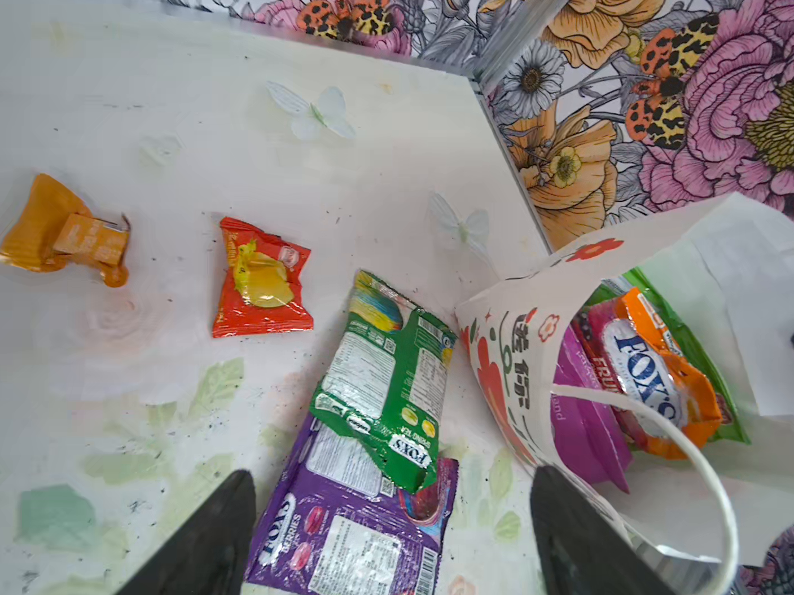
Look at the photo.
The picture puts the green bag seen at (710,369) at a depth of twenty-eight centimetres.
From the fingertips, the distance to the crumpled orange sachet seen at (62,233) comes to thirty-three centimetres.
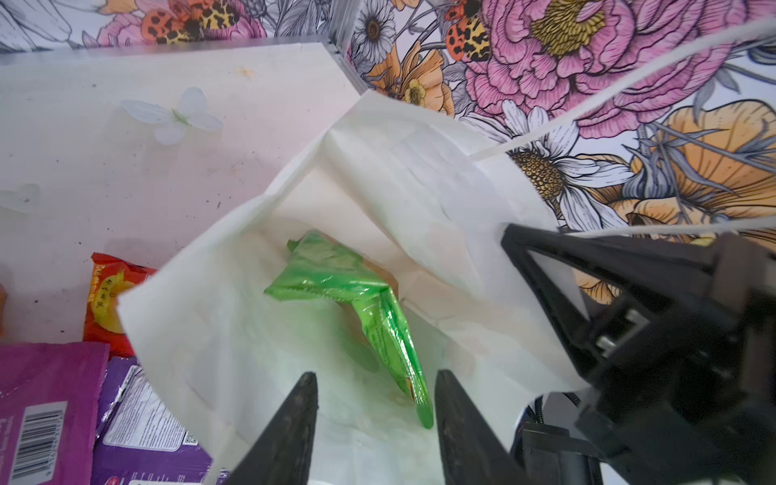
The picture puts the white paper bag seen at (420,177) at a depth of eighteen centimetres.
From the fingertips, the distance to the red packet seen at (104,293) comes to thirty-three centimetres.
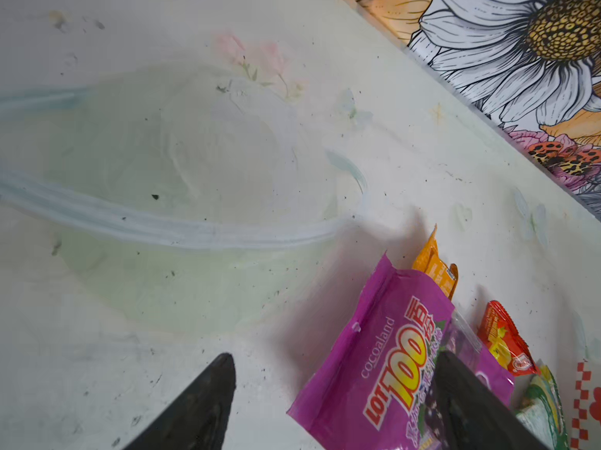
The picture puts the magenta pouch seen at (381,358) at a depth of seventeen centimetres.
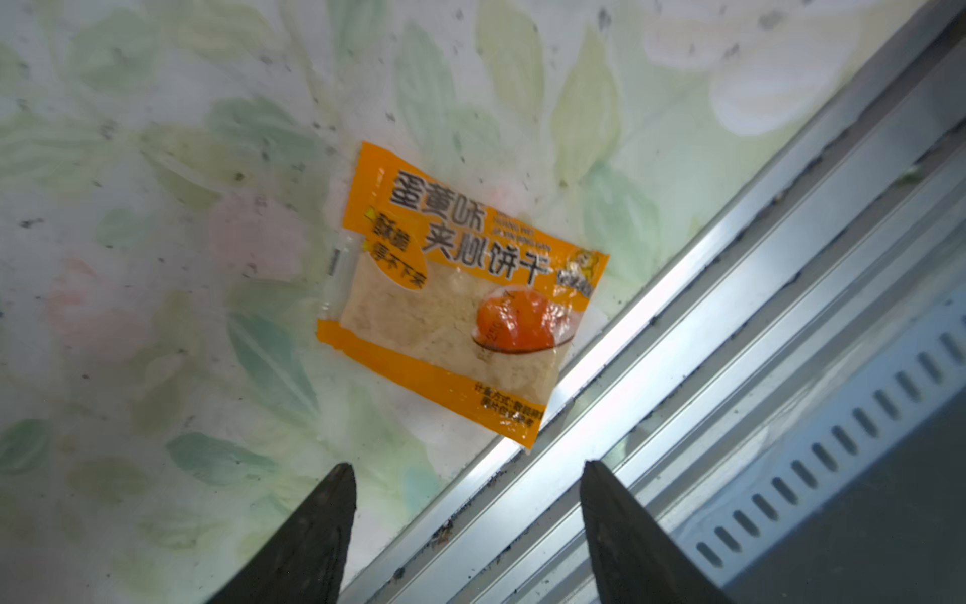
The picture puts the metal rail seen at (679,365) at a depth of fourteen centimetres.
